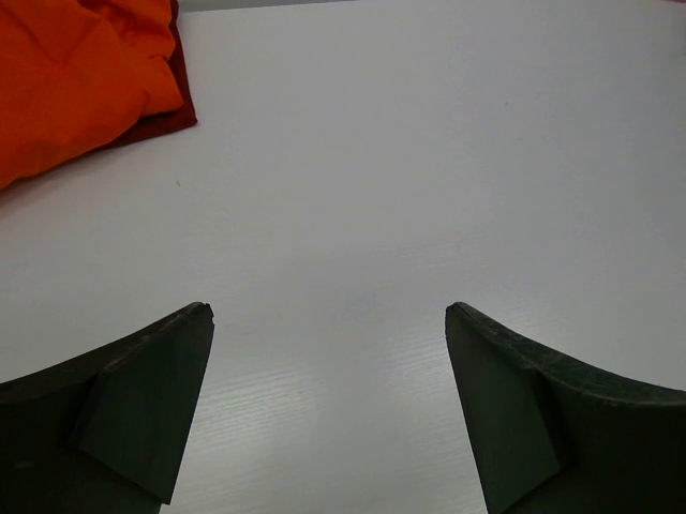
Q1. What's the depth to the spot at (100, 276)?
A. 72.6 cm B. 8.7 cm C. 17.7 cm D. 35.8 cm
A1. D

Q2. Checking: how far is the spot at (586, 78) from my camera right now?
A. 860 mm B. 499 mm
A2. B

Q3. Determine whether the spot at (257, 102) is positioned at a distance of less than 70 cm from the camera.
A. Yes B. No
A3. A

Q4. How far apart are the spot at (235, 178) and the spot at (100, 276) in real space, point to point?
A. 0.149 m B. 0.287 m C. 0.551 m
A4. A

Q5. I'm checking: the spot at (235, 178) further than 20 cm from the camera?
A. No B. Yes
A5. B

